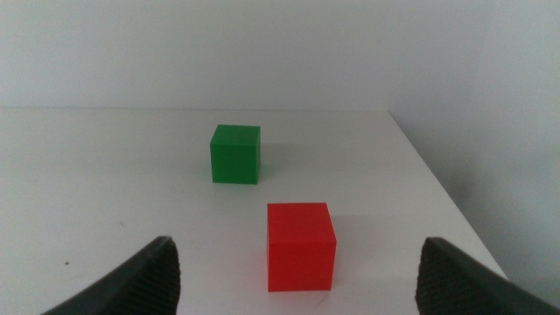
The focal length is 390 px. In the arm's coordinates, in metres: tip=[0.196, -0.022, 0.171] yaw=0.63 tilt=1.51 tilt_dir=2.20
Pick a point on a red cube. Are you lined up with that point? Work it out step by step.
Red cube: at (300, 247)
Spot straight below the gripper: below the picture
Error right in the picture ≈ 0.008 m
Error up in the picture ≈ 0.142 m
Picture right, in the arm's axes = (cos(yaw), sin(yaw)) = (cos(0.63), sin(0.63)) = (0.808, 0.589)
Picture up, in the arm's axes = (-sin(yaw), cos(yaw)) = (-0.589, 0.808)
Move = error right × picture right + error up × picture up = 0.008 × (0.808, 0.589) + 0.142 × (-0.589, 0.808) = (-0.077, 0.119) m
Target = tip + move = (0.196, -0.022) + (-0.077, 0.119) = (0.119, 0.097) m
Length of the move = √((-0.077)² + 0.119²) = 0.142 m
Lined up (within 0.02 m)? 0.142 ≥ 0.02, so no
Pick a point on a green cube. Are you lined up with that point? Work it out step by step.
Green cube: at (235, 153)
Spot straight below the gripper: below the picture
Error right in the picture ≈ -0.055 m
Error up in the picture ≈ 0.298 m
Picture right, in the arm's axes = (cos(yaw), sin(yaw)) = (cos(0.63), sin(0.63)) = (0.808, 0.589)
Picture up, in the arm's axes = (-sin(yaw), cos(yaw)) = (-0.589, 0.808)
Move = error right × picture right + error up × picture up = -0.055 × (0.808, 0.589) + 0.298 × (-0.589, 0.808) = (-0.220, 0.208) m
Target = tip + move = (0.196, -0.022) + (-0.220, 0.208) = (-0.024, 0.186) m
Length of the move = √((-0.220)² + 0.208²) = 0.303 m
Lined up (within 0.02 m)? 0.303 ≥ 0.02, so no
